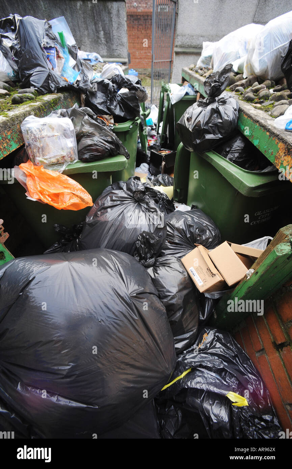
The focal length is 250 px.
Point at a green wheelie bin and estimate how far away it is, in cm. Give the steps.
Pixel: (171, 116)
Opposite edges: (169, 147), (180, 83)
Size in pixels = √((180 − 169)² + (147 − 83)²) = 65 px
Real size ≈ 84.8 cm
Depth = focal length × real size ÷ size in pixels = 250 × 84.8 ÷ 65 = 326.2 cm
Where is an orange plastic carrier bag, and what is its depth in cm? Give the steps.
Pixel: (55, 188)
Opposite edges: (14, 169), (90, 205)
Size in pixels = √((90 − 14)² + (205 − 169)²) = 84 px
Real size ≈ 43.7 cm
Depth = focal length × real size ÷ size in pixels = 250 × 43.7 ÷ 84 = 130.1 cm
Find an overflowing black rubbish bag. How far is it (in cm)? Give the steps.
Pixel: (211, 392)
Opposite edges: (174, 371), (281, 429)
Size in pixels = √((281 − 174)² + (429 − 371)²) = 122 px
Real size ≈ 52.1 cm
Depth = focal length × real size ÷ size in pixels = 250 × 52.1 ÷ 122 = 106.8 cm
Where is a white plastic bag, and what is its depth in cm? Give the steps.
Pixel: (50, 141)
Opposite edges: (25, 118), (74, 162)
Size in pixels = √((74 − 25)² + (162 − 118)²) = 66 px
Real size ≈ 35.7 cm
Depth = focal length × real size ÷ size in pixels = 250 × 35.7 ÷ 66 = 135.2 cm
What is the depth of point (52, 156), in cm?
138.5
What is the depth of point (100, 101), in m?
2.01
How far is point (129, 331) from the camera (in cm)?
93.9
